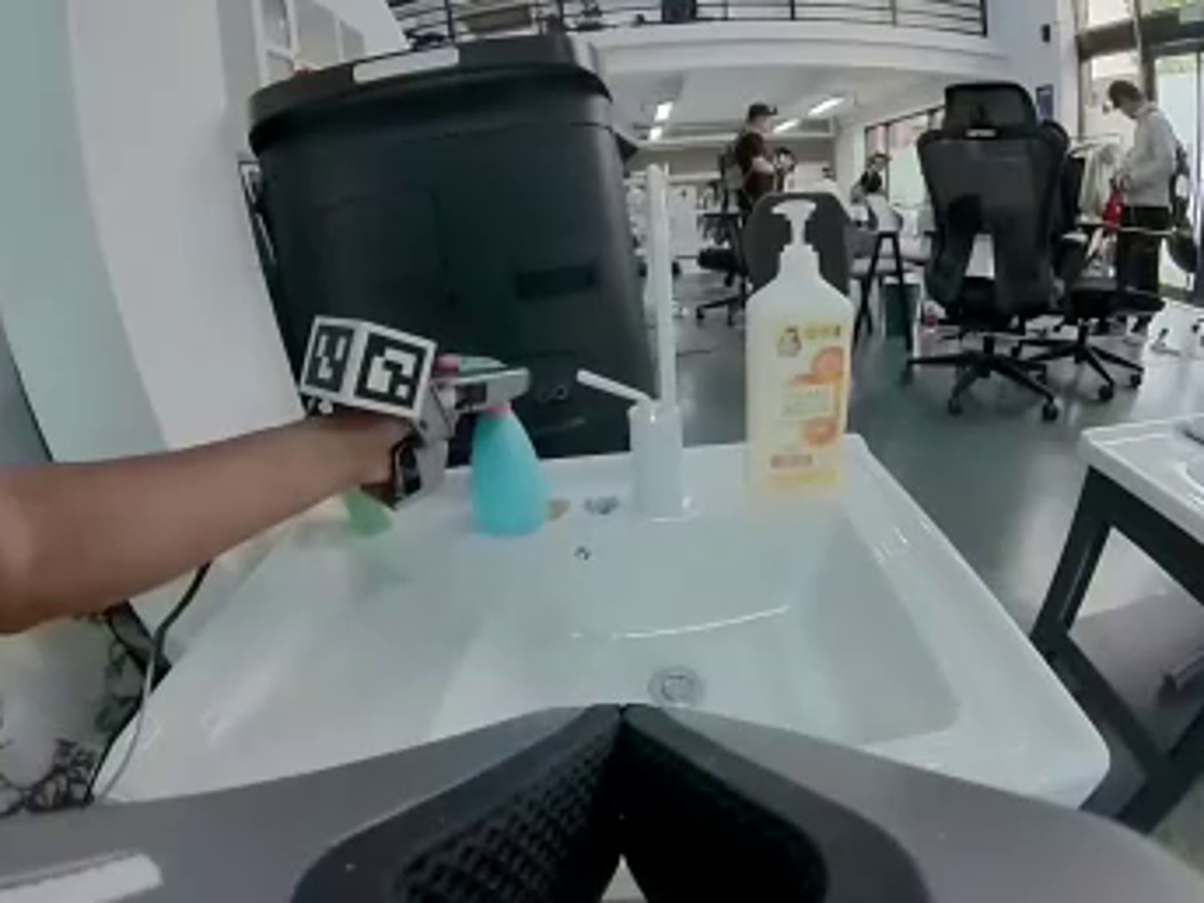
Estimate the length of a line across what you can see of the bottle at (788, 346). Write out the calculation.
Actual span: about 10.1 cm
Edge pixels: (747, 346), (848, 346)
Apparent span = 848 - 747 = 101 px
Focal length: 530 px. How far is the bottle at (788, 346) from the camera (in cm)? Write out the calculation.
Distance = focal length * actual span / apparent span = 530 * 10.1 / 101 = 53.0 cm
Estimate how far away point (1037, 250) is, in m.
1.56
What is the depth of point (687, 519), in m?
0.56
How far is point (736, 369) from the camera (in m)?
2.76
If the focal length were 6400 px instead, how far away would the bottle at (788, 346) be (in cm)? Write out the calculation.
Distance = focal length * actual span / apparent span = 6400 * 10.1 / 101 = 640.0 cm
